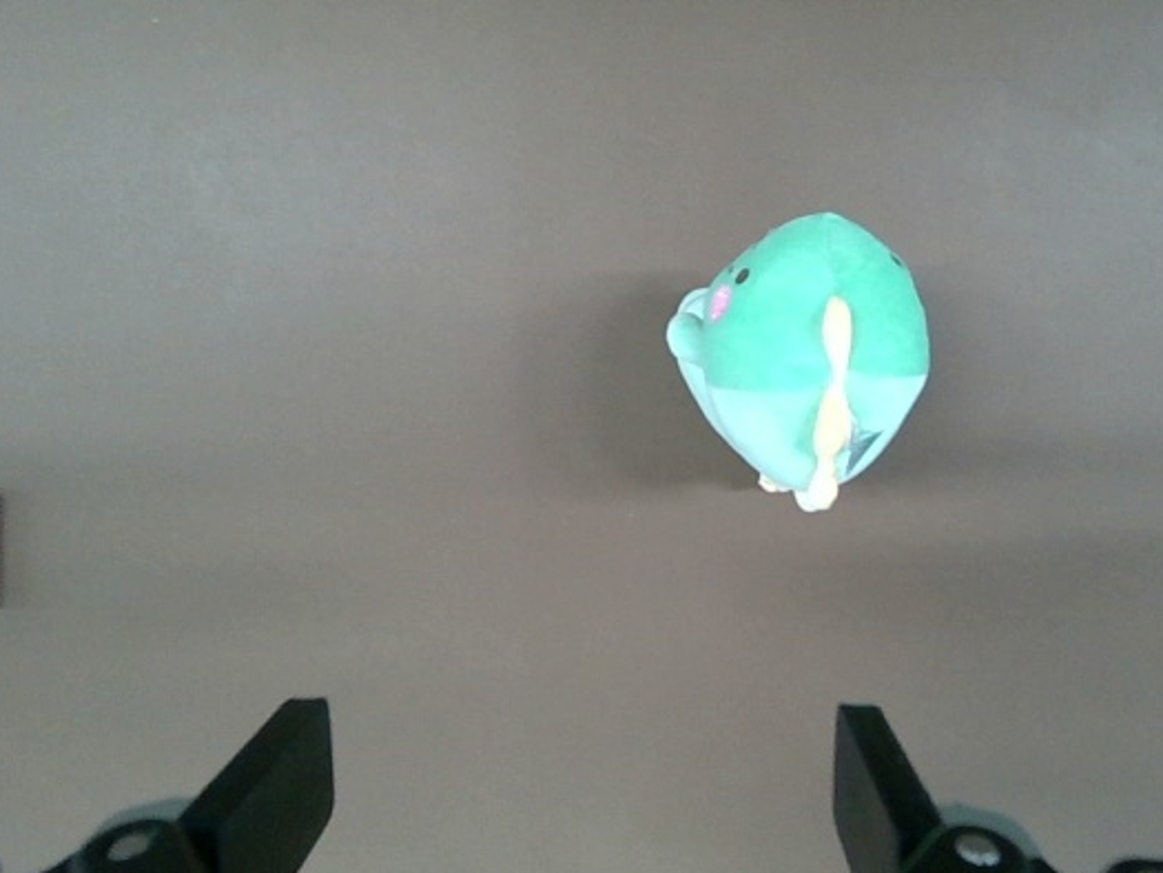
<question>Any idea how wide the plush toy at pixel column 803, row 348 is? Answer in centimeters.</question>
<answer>11.2 cm, roughly.</answer>
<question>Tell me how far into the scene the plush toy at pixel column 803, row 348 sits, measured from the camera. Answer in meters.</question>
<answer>Estimated at 0.360 m.</answer>
